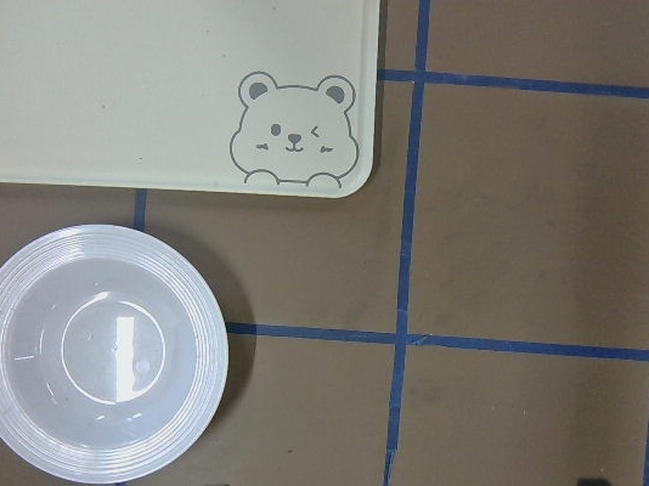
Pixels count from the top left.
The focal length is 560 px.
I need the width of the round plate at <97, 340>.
~0.223 meters

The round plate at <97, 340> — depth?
~0.511 meters

